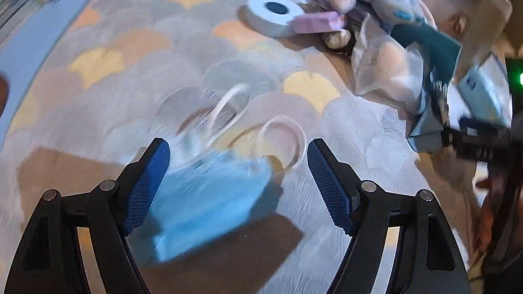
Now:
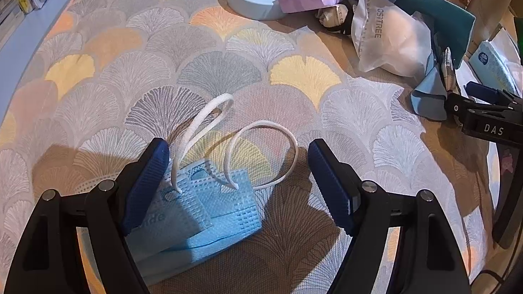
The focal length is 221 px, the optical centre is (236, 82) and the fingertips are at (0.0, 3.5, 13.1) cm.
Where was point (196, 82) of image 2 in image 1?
[220, 86]
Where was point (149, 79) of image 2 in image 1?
[177, 79]
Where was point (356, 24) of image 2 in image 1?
[356, 53]
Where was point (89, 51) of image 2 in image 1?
[117, 47]
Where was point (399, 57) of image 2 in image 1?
[391, 84]
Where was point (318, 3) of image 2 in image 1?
[326, 27]
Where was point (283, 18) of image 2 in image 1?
[293, 37]
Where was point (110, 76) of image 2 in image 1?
[139, 72]
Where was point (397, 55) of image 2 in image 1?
[389, 82]
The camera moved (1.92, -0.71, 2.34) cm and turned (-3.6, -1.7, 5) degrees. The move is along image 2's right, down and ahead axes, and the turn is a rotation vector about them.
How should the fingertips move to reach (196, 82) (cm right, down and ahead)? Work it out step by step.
In image 1: (220, 86)
Lens distortion: small
Without the rotation = (220, 86) rotated by (3.6, 1.7, -5) degrees = (226, 73)
Disparity in x = 226 - 196 = 30 px
Pixels from centre = 226 - 236 = -10 px
Depth = (focal length * move right - pixels from centre * move ahead) / disparity = (221 * 1.92 - (-10) * 2.34) / 30 = (424.32 - (-23.4)) / 30 = 447.72 / 30 = 14.9 cm
Right of the camera = (x - centre x) * depth / focal length = (196 - 236) * 14.9 / 221 = -2.7 cm
Down from the camera = (y - centre y) * depth / focal length = (82 - 82) * 14.9 / 221 = 0.0 cm
Offset = (right, down, depth) - fingertips = (-2.7, 0.0, 14.9) - (0.0, 3.5, 13.1) = (-2.7, -3.5, 1.8) cm
Would closing now pinch that exact spot? no
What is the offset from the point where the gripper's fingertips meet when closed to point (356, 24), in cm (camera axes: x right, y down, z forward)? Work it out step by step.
In image 1: (356, 53)
Lens distortion: too large to triangulate
Estimated depth ≈ 15.4 cm
Right of the camera ≈ 9.6 cm
Down from the camera ≈ -4.6 cm
Offset = (right, down, depth) - fingertips = (9.6, -4.6, 15.4) - (0.0, 3.5, 13.1) = (9.6, -8.1, 2.3) cm
Would closing now pinch that exact spot? no
